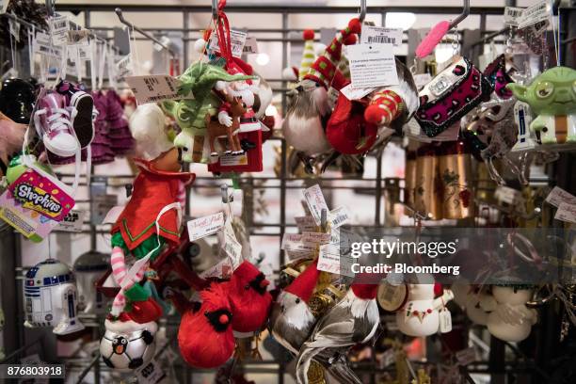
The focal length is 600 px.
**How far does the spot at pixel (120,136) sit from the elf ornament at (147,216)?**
182 mm

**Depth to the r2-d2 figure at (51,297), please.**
653 mm

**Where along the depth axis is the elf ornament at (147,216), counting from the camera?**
589 mm

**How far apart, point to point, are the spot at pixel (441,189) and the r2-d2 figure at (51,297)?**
450 mm

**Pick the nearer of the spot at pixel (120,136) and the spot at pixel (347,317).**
the spot at pixel (347,317)

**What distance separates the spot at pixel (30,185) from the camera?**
554 mm

